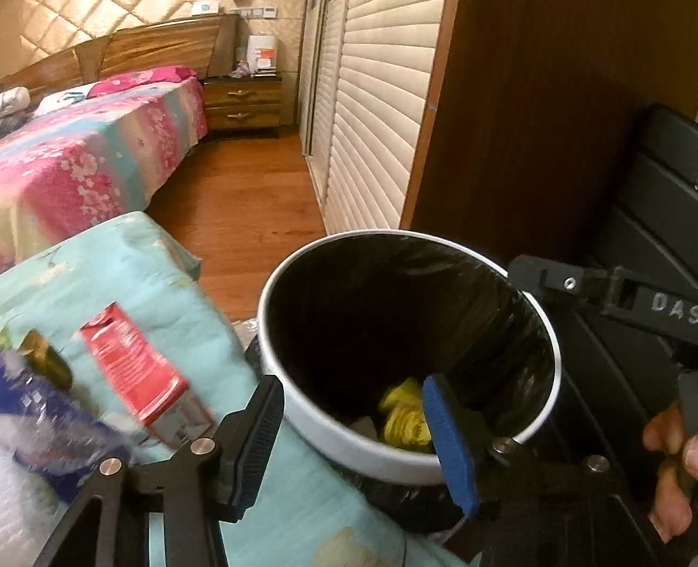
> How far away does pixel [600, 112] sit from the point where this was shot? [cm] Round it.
35 cm
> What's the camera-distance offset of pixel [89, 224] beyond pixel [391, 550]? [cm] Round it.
49 cm
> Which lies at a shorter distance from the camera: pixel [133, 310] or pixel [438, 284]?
pixel [133, 310]
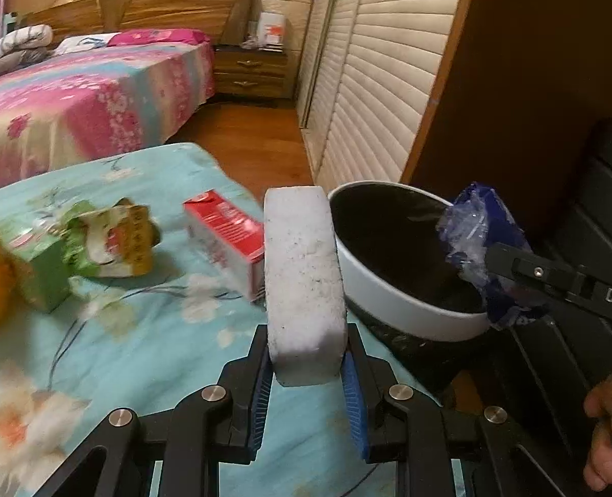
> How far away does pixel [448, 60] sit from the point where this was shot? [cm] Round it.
37 cm
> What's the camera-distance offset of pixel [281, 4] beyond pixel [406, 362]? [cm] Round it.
170 cm
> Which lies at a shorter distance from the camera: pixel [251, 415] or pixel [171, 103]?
pixel [251, 415]
